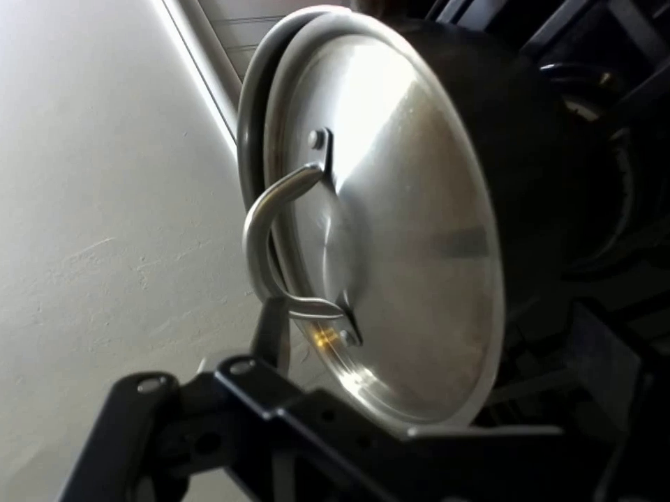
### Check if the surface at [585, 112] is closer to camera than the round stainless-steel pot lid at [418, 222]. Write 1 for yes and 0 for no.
0

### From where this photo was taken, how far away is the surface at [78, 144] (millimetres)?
Approximately 510 millimetres.

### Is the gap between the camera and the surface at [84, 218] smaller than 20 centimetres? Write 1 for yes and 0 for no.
0

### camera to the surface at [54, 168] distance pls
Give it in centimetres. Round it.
Its depth is about 49 centimetres.

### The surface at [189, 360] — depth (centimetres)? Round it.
It's roughly 46 centimetres from the lens.

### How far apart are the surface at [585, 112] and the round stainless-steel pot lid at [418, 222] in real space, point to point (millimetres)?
The distance is about 122 millimetres.

